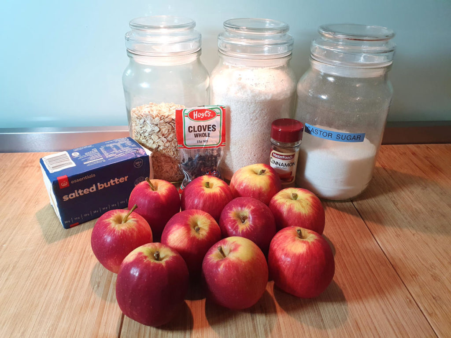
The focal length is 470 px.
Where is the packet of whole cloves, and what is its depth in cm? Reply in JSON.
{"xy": [201, 141], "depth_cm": 59.1}
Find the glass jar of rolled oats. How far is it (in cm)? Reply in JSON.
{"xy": [163, 85], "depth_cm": 61.0}
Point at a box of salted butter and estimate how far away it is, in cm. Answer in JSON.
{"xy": [94, 178], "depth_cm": 53.7}
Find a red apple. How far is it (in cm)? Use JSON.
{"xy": [152, 284], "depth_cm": 41.7}
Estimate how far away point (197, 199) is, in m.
0.516
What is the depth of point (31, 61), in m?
0.649
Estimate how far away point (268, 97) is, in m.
0.572
